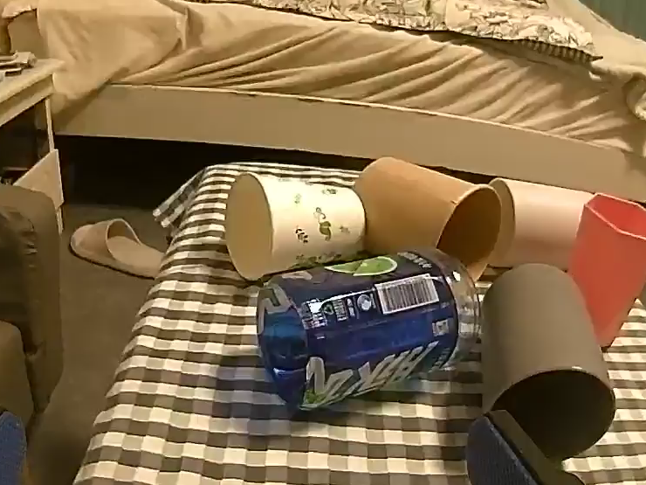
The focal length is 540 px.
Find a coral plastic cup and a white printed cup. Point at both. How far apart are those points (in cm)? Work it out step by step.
Coral plastic cup: at (621, 239), depth: about 27.6 cm
White printed cup: at (281, 224), depth: about 33.6 cm
Gap across the image: about 21.2 cm
Depth gap = 33.6 - 27.6 = 6.0 cm
Total distance = sqrt(gap across the image^2 + depth gap^2) = sqrt(21.2^2 + 6.0^2) = 22.0 cm
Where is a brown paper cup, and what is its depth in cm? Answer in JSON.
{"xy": [417, 208], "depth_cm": 33.8}
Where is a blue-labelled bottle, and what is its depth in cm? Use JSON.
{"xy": [344, 330], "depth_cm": 24.5}
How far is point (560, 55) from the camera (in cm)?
108.2
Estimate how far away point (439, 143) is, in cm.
122.6
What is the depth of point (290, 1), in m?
1.235
